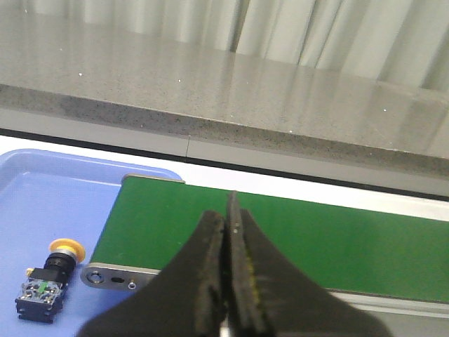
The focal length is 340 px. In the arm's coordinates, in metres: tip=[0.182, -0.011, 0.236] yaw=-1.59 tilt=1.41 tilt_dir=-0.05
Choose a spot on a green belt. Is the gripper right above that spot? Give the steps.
Green belt: pixel (309, 238)
Spot straight below the gripper: below the image
Error right in the image ≈ 0.140 m
Error up in the image ≈ 0.215 m
Image right, in the arm's axes = (cos(yaw), sin(yaw)) = (cos(-1.59), sin(-1.59)) = (-0.019, -1.000)
Image up, in the arm's axes = (-sin(yaw), cos(yaw)) = (1.000, -0.019)
Move = error right · image right + error up · image up = 0.140 · (-0.019, -1.000) + 0.215 · (1.000, -0.019) = (0.212, -0.144) m
Target = tip + move = (0.182, -0.011) + (0.212, -0.144) = (0.394, -0.155) m
Distance to move = √(0.212² + (-0.144)²) = 0.256 m
Lined up (within 0.02 m)? 0.256 ≥ 0.02, so no
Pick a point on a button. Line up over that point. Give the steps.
Button: pixel (47, 275)
Spot straight below the gripper: below the image
Error right in the image ≈ -0.125 m
Error up in the image ≈ 0.150 m
Image right, in the arm's axes = (cos(yaw), sin(yaw)) = (cos(-1.59), sin(-1.59)) = (-0.019, -1.000)
Image up, in the arm's axes = (-sin(yaw), cos(yaw)) = (1.000, -0.019)
Move = error right · image right + error up · image up = -0.125 · (-0.019, -1.000) + 0.150 · (1.000, -0.019) = (0.152, 0.122) m
Target = tip + move = (0.182, -0.011) + (0.152, 0.122) = (0.334, 0.111) m
Distance to move = √(0.152² + 0.122²) = 0.195 m
Lined up already (within 0.02 m)? 0.195 ≥ 0.02, so no
